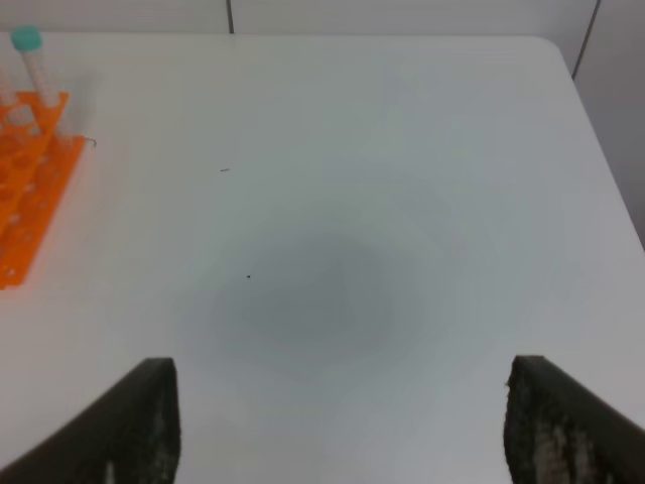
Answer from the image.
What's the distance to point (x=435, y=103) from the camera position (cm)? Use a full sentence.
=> The distance between the lens and point (x=435, y=103) is 63.1cm.
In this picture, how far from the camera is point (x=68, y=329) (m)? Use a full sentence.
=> The z-distance from the camera to point (x=68, y=329) is 0.437m.
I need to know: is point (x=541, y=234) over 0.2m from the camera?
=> yep
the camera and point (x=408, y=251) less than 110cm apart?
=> yep
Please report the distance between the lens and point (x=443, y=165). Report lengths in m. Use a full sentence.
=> Point (x=443, y=165) appears at a camera distance of 0.566m.
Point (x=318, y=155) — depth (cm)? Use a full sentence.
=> Measured from the camera, point (x=318, y=155) is 57.1cm away.
